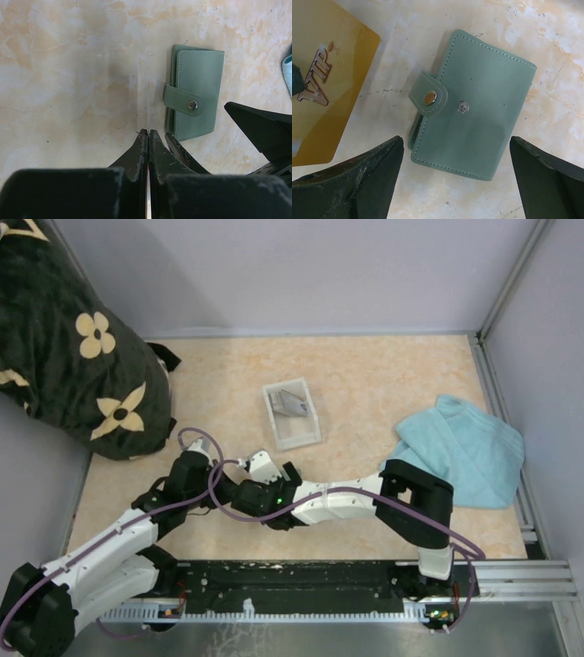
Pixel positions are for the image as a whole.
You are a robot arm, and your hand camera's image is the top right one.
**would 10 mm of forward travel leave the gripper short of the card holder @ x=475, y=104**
Yep.

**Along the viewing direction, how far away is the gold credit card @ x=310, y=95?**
Roughly 96 mm.

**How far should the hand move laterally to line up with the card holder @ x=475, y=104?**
Right: 14 mm.

